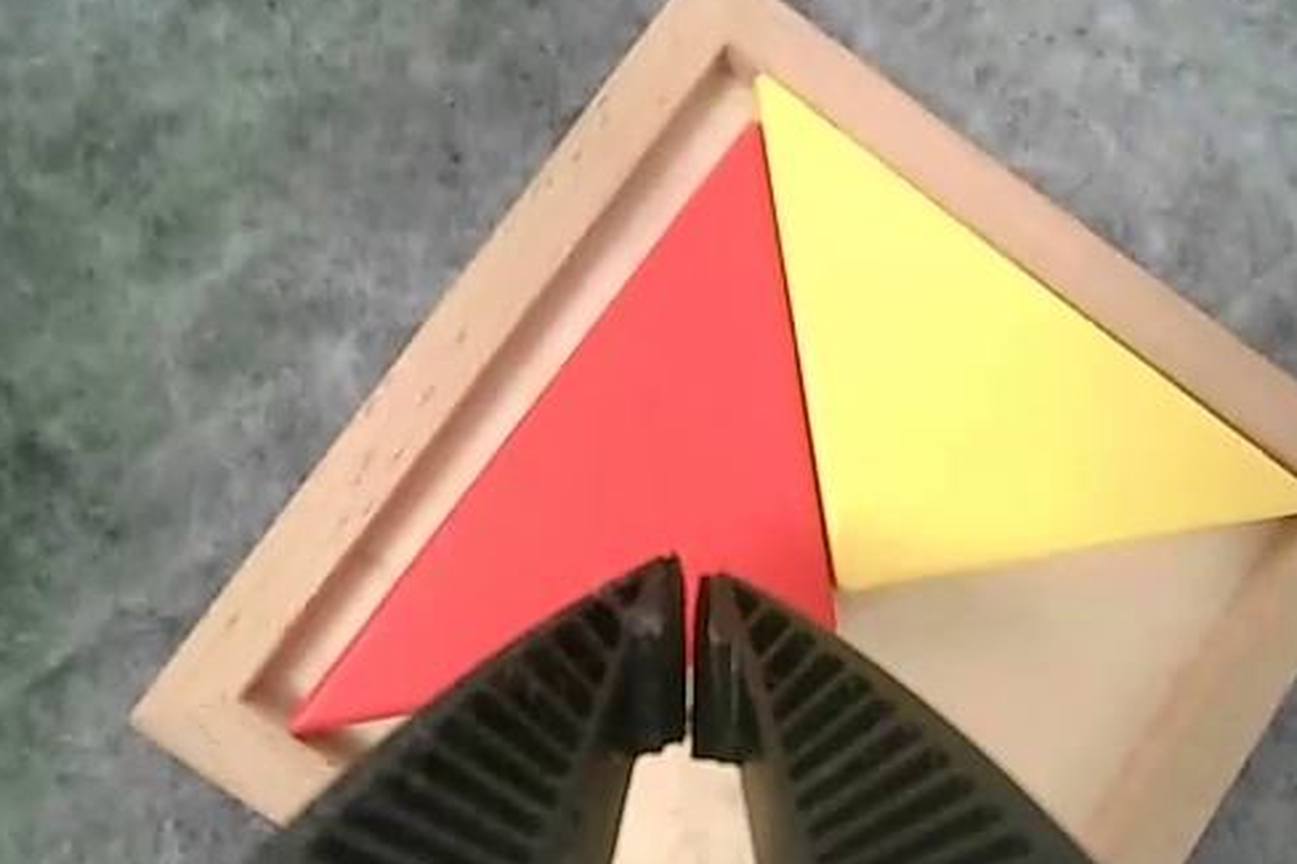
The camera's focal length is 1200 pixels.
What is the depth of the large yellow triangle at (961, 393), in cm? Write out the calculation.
Real size ≈ 4.6 cm
Edge pixels: (835, 561), (1043, 286)
Size in the image = √((1043 − 835)² + (561 − 286)²) = 345 px
Depth = focal length × real size ÷ size in the image = 1200 × 4.6 ÷ 345 = 16.0 cm
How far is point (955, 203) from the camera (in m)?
0.163
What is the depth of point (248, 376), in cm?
15.8
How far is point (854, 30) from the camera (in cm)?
17.1
